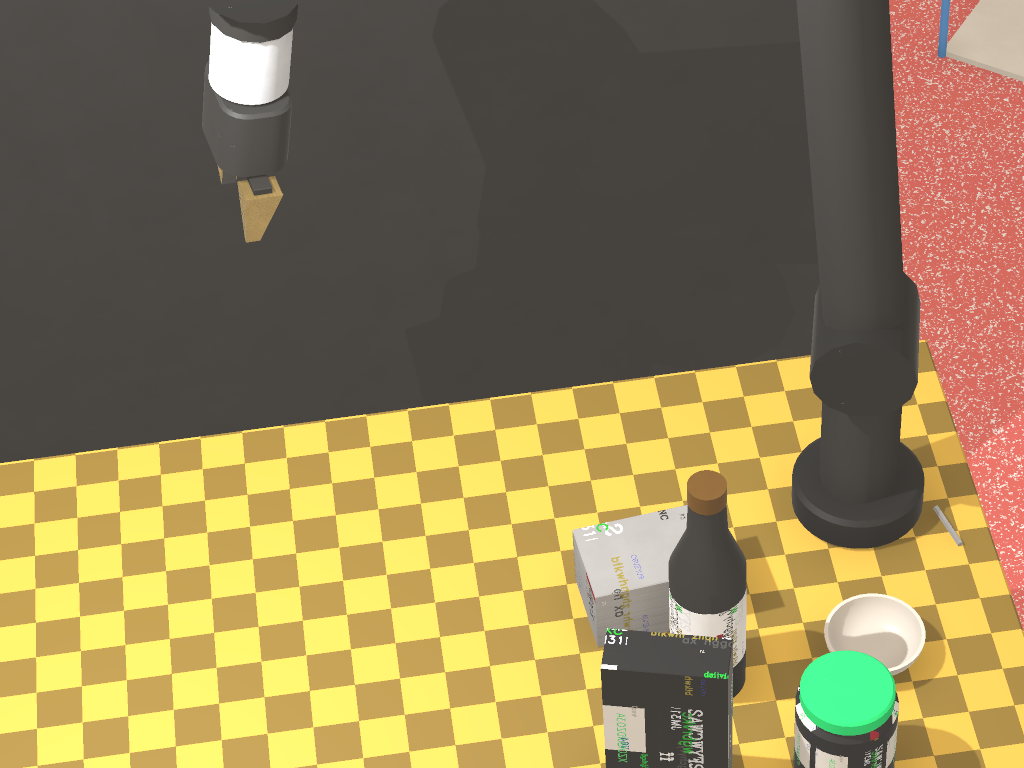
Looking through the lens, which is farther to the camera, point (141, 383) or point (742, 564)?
point (141, 383)

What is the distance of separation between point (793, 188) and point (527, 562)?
1.876 ft

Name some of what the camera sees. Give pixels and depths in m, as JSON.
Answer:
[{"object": "bowl", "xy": [877, 630], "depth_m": 2.219}, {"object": "bottle", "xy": [709, 572], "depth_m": 2.073}]

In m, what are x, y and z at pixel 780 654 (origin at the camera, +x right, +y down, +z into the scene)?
(0.217, 0.218, 2.213)

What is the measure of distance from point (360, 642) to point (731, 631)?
1.049ft

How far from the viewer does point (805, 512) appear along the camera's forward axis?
228.4cm

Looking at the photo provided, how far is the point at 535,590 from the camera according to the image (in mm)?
2273

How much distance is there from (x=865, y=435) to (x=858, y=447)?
16 millimetres

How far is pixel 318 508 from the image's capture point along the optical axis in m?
2.35

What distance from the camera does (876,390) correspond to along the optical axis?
215.3cm

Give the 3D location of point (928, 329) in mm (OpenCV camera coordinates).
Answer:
(509, -67, 3348)

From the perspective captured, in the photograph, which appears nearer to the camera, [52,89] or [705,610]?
[705,610]

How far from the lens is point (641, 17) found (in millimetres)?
2495

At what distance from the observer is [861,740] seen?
2.05 metres

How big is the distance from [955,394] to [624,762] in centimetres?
128.4

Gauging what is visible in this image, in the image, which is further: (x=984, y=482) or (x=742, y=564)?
(x=984, y=482)

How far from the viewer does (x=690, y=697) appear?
2.03 meters

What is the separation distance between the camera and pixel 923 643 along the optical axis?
2.18 metres
